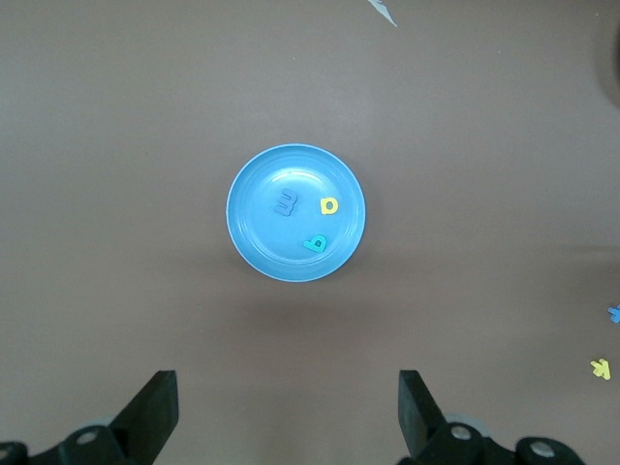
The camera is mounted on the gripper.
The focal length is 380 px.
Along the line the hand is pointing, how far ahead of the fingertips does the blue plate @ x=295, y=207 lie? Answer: 395 millimeters
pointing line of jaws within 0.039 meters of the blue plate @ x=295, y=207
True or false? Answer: false
